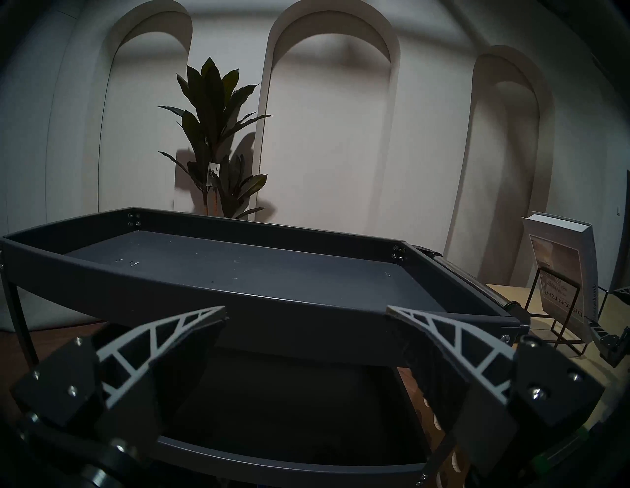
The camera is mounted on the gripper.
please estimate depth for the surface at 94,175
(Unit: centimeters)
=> 158.8
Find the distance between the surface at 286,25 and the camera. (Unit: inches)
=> 53.9
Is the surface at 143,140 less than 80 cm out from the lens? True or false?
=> false
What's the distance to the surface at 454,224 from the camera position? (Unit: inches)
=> 66.2
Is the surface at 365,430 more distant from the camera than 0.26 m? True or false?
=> true
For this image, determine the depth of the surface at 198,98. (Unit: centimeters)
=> 104.4
